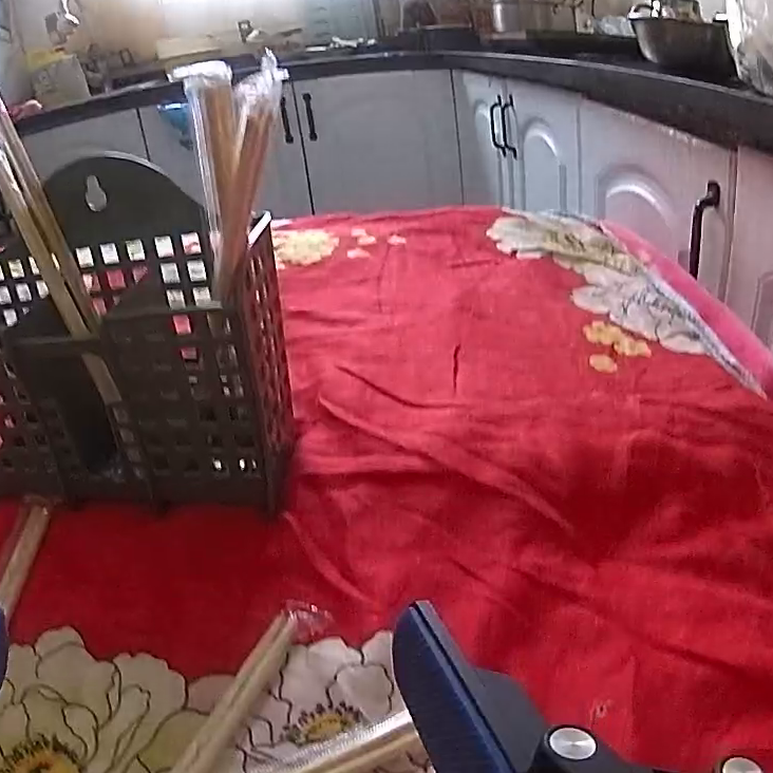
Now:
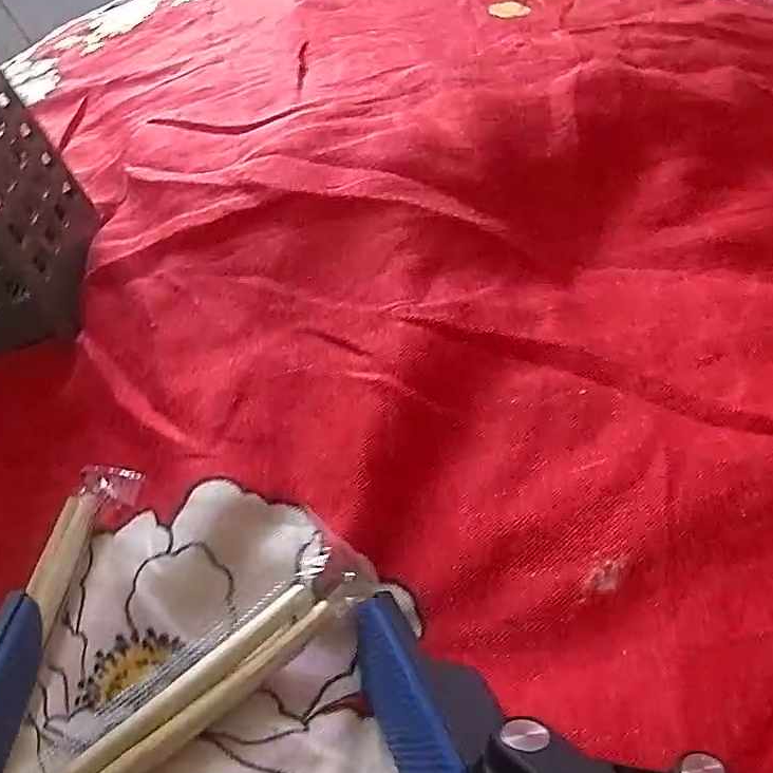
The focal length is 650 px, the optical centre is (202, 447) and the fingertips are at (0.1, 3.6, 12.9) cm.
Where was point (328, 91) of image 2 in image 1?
[476, 397]
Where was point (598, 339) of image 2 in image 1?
[607, 597]
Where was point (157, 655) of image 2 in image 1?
[343, 717]
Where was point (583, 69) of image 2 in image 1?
[640, 435]
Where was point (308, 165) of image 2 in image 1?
[464, 454]
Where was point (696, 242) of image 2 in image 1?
[675, 555]
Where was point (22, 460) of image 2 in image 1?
[232, 583]
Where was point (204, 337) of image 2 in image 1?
[382, 542]
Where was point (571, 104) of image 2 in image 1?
[627, 458]
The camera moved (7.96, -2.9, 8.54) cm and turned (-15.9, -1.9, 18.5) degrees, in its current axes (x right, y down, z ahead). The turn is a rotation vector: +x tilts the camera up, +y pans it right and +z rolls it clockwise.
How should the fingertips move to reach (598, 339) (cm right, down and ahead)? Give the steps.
In image 1: (607, 597)
Lens distortion: too large to triangulate
Depth ≈ 11.8 cm
Right of the camera ≈ 8.4 cm
Down from the camera ≈ -2.3 cm
From the fingertips = (right, down, depth) - fingertips = (8.4, -2.3, 11.8) - (0.1, 3.6, 12.9) = (8.3, -5.9, -1.1) cm
Between the fingers? no
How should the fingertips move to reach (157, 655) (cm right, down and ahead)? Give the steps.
In image 1: (343, 717)
Lens distortion: too large to triangulate
Depth ≈ 12.6 cm
Right of the camera ≈ -0.9 cm
Down from the camera ≈ 4.2 cm
From the fingertips = (right, down, depth) - fingertips = (-0.9, 4.2, 12.6) - (0.1, 3.6, 12.9) = (-1.0, 0.6, -0.3) cm
Between the fingers? yes
